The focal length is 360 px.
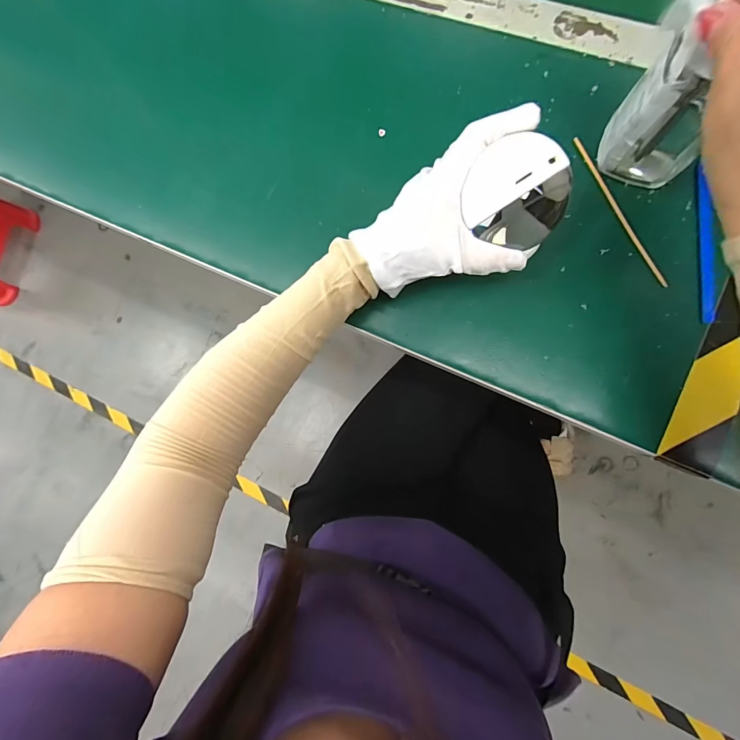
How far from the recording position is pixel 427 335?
305 mm

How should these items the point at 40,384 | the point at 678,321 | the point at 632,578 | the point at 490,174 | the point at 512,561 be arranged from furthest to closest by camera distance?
the point at 40,384
the point at 632,578
the point at 512,561
the point at 678,321
the point at 490,174

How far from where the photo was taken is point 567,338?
28.7cm

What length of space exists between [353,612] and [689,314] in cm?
34.1

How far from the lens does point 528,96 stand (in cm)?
31.9

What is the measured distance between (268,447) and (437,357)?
91.3 cm

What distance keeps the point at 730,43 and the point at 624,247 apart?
0.131 meters

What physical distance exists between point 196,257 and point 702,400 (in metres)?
0.435

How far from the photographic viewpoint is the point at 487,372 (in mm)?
292

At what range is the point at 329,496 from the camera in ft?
1.629

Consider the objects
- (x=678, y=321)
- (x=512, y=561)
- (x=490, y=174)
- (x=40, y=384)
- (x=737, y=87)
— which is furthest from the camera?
(x=40, y=384)

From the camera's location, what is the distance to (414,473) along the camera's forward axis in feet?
1.652

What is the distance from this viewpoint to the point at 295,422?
110.7 centimetres

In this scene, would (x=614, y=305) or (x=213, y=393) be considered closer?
(x=213, y=393)

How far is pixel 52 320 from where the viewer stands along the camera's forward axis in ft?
4.293

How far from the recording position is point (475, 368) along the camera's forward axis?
0.295 metres

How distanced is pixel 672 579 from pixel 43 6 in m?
1.634

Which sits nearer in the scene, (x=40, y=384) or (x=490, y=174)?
(x=490, y=174)

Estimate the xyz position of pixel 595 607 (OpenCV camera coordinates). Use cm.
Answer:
(63.8, 67.2, 102.1)

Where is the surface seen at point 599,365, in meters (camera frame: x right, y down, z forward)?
(0.181, -0.004, 0.284)

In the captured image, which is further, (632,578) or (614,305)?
(632,578)

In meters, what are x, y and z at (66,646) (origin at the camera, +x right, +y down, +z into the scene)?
(-0.134, 0.123, 0.160)

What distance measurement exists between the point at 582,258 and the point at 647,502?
1024 mm
